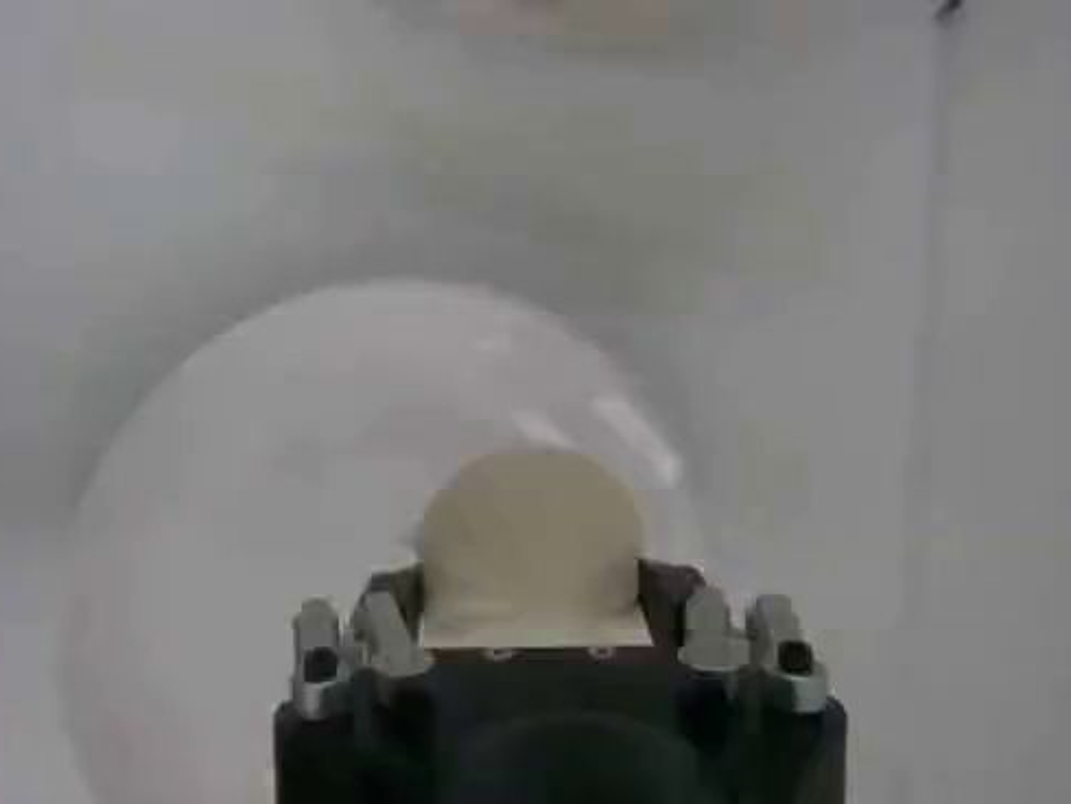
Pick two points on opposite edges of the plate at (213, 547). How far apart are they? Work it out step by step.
True size ~ 27.9 cm
Edge pixels: (66, 665), (612, 365)
Size in the image = sqrt((612 - 66)**2 + (665 - 365)**2) = 623 px
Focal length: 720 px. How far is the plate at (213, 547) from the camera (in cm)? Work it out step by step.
Distance = focal length * true size / size in the image = 720 * 27.9 / 623 = 32.2 cm
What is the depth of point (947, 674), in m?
0.44
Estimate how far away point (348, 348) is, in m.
0.34
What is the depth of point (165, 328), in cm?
32.2
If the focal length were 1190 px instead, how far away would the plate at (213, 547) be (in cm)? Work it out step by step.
Distance = focal length * true size / size in the image = 1190 * 27.9 / 623 = 53.3 cm
